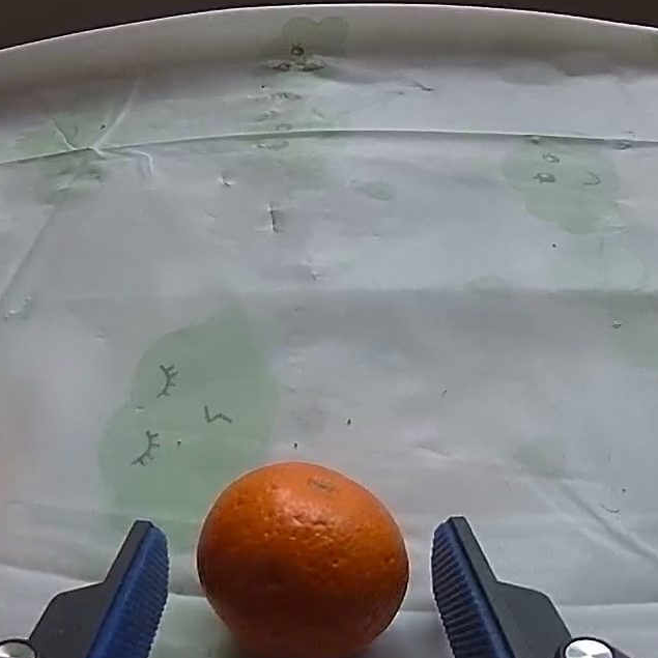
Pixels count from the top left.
Side to side, the width of the orange fruit at (303, 564) is about 0.035 m.
